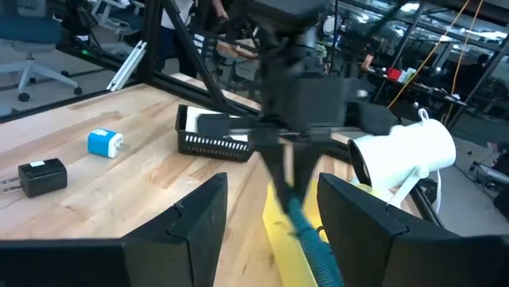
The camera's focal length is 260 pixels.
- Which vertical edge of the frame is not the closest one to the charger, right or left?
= right
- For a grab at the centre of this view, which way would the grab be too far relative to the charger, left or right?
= right
